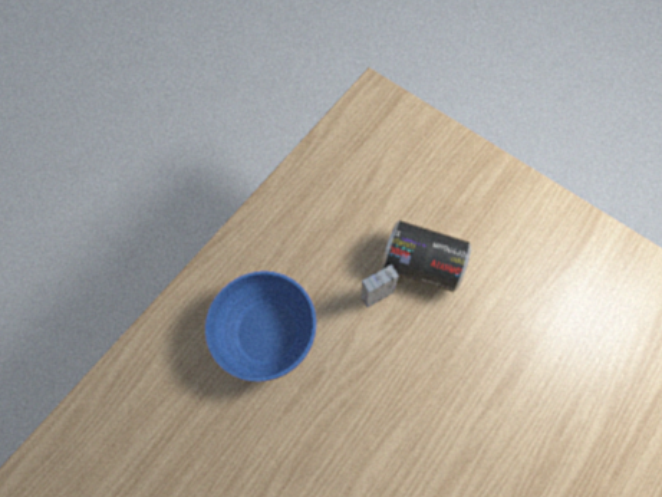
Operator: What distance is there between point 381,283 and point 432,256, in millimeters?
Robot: 83
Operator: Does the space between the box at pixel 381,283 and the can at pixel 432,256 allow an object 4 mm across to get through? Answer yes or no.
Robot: Yes
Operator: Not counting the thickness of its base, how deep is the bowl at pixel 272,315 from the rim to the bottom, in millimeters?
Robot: 53
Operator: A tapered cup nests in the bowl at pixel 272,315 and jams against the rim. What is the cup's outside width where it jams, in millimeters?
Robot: 135
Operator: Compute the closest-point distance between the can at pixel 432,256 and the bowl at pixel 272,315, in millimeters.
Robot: 110
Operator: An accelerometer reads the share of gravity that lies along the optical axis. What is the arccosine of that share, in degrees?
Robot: 20
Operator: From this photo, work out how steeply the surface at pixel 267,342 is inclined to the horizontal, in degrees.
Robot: 0
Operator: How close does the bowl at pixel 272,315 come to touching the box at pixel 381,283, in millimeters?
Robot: 68
